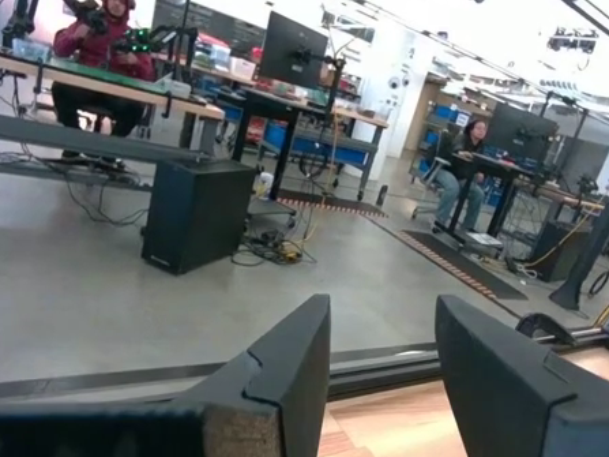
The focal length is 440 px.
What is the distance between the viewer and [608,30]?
4.560 m

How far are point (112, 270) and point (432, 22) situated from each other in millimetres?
5079

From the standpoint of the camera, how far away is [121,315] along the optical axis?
1.965 meters

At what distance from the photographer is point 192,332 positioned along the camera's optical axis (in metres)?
1.985

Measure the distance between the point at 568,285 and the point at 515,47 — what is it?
130.96 inches

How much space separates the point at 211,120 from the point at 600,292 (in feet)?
12.862

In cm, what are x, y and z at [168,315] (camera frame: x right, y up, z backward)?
(-61.2, -39.7, -205.5)

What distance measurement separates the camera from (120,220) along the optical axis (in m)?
2.977

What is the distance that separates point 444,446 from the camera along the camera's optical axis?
0.365 m

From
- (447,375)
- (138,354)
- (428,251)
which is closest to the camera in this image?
(447,375)

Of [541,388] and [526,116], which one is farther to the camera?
[526,116]

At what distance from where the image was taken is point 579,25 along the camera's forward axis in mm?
4987

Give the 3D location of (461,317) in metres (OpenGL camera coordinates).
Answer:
(0.032, -0.018, -0.088)

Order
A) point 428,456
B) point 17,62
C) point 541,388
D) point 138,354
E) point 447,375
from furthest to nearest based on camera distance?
point 17,62
point 138,354
point 428,456
point 447,375
point 541,388

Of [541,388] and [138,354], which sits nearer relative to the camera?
[541,388]

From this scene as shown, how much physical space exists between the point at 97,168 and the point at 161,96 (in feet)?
2.485

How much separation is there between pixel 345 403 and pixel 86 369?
1490mm

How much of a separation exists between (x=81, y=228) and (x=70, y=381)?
54.53 inches

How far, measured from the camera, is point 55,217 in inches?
108.68

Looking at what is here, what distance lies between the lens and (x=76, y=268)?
88.77 inches

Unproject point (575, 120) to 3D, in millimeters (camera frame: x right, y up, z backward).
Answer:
(3259, 1297, -5029)

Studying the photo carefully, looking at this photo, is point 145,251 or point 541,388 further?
point 145,251

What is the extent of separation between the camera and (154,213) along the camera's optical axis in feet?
7.812
